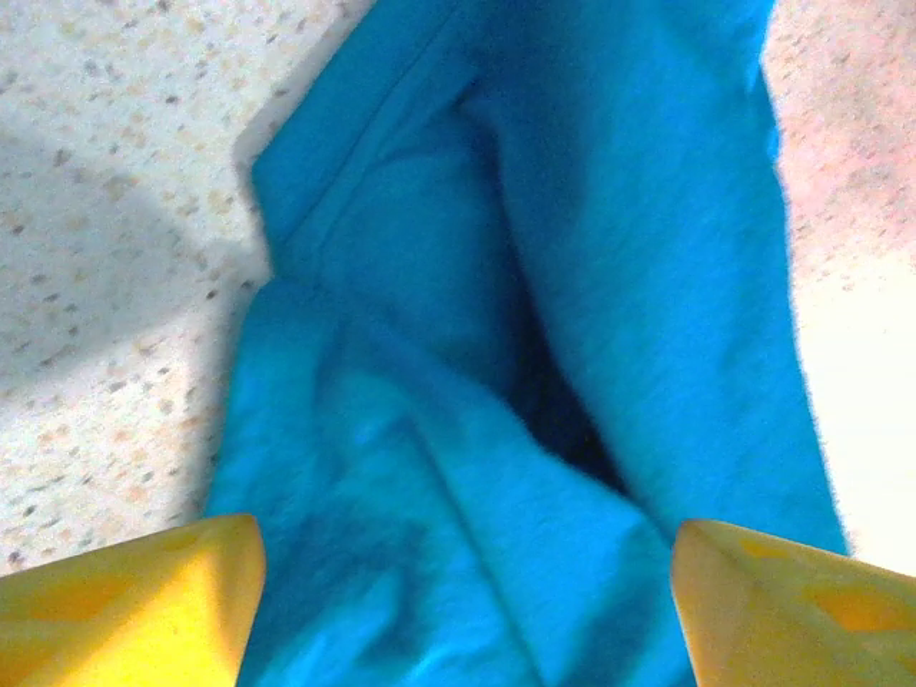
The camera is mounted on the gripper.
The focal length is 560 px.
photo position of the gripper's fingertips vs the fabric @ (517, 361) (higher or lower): lower
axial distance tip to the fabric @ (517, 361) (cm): 7.5
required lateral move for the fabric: right
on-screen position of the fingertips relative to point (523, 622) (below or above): above
